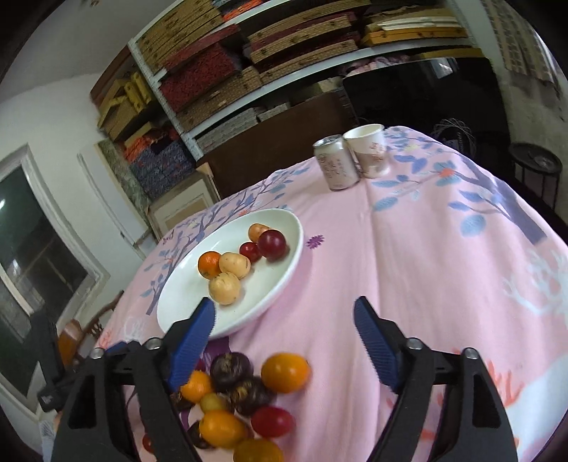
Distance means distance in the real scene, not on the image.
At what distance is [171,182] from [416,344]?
1.636m

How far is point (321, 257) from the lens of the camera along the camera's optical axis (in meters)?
0.273

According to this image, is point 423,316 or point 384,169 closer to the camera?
point 423,316

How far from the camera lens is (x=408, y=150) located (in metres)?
0.358

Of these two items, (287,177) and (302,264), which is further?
(287,177)

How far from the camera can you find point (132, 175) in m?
1.357

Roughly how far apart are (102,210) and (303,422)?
5.332 ft

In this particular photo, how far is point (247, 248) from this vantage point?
1.024 feet

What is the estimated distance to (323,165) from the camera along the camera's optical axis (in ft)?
1.194

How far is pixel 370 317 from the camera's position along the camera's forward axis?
0.088 meters

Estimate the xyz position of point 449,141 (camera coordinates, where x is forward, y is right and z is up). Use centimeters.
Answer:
(79.3, 84.3, 51.7)

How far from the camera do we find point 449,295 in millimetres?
142

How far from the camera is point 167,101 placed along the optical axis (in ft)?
2.969

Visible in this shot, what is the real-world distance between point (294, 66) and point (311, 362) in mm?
1186

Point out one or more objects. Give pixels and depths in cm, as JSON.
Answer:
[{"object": "drink can", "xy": [336, 164], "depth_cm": 35.0}, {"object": "loose fruit", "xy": [284, 371], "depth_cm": 14.7}, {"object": "paper cup", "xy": [369, 151], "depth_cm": 32.1}, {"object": "plate", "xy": [185, 295], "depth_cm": 33.6}]

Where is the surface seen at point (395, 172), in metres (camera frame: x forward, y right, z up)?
(0.329, 0.190, 0.121)

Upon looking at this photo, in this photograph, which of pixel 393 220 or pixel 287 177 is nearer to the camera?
pixel 393 220

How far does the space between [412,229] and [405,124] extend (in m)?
0.935
